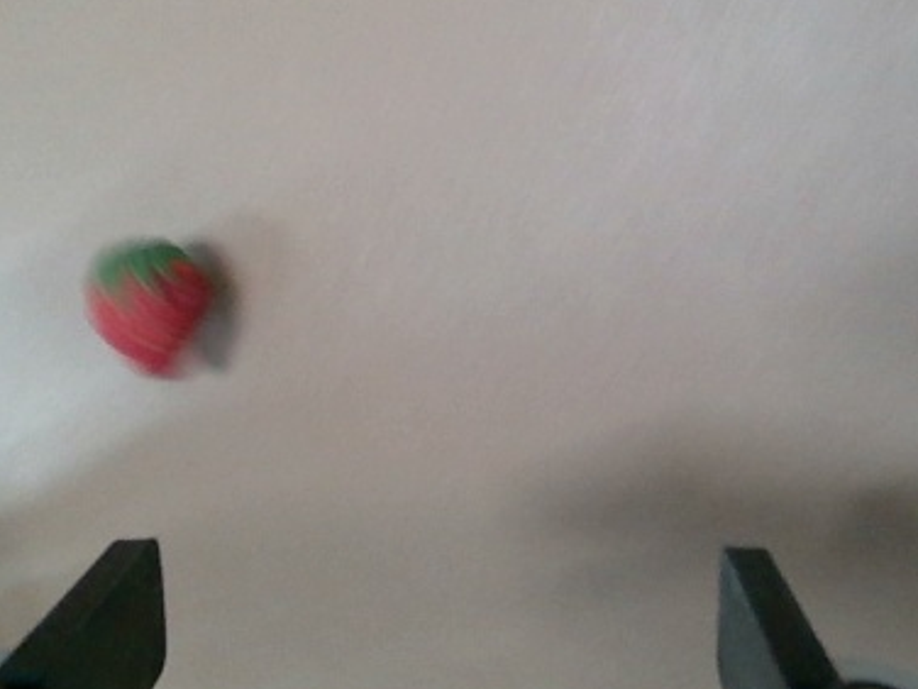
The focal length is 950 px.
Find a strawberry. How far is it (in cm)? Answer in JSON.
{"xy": [155, 304], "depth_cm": 28.1}
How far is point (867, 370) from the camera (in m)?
0.200
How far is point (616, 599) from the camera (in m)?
0.235
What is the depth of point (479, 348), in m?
0.248
